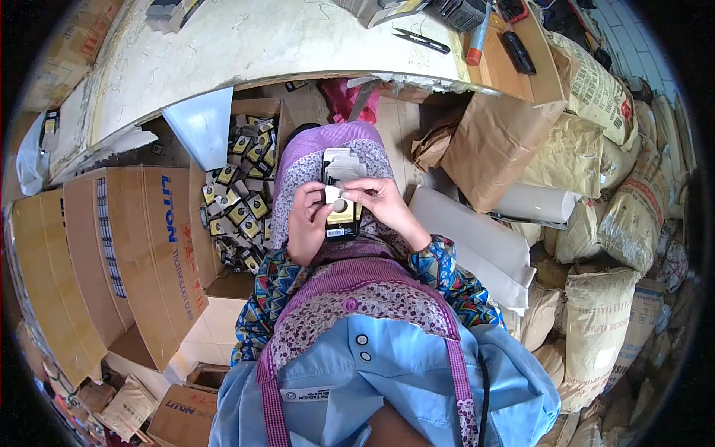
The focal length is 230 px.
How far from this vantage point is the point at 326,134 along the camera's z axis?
471mm

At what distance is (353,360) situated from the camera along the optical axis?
17.7 centimetres

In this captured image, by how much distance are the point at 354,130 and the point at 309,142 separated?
106 millimetres

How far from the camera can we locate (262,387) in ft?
0.554

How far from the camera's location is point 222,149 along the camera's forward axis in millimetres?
343

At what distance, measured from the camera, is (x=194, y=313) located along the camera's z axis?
671 millimetres

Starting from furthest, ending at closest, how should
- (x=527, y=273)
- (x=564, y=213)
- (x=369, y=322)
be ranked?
(x=564, y=213)
(x=527, y=273)
(x=369, y=322)

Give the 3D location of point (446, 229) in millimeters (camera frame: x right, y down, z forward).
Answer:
(316, 10, 730)

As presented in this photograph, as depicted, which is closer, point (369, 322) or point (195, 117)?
point (369, 322)

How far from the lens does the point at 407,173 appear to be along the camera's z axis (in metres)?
1.035

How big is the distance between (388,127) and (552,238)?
105.9 cm

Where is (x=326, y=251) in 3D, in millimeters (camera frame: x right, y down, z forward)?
(-48, 46, 418)

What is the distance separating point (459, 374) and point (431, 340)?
0.150 ft

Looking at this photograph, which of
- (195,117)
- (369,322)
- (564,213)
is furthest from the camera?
(564,213)

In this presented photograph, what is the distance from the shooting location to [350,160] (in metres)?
0.465

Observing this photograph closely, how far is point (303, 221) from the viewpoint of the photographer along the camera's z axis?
1.113 ft

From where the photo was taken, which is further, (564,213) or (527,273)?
(564,213)

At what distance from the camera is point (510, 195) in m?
0.822

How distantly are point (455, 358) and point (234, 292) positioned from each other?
0.843 meters

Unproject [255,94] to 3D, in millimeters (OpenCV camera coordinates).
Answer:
(-420, -571, 810)

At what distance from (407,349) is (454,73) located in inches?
16.14

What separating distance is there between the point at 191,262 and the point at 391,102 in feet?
3.545

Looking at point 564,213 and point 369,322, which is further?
point 564,213
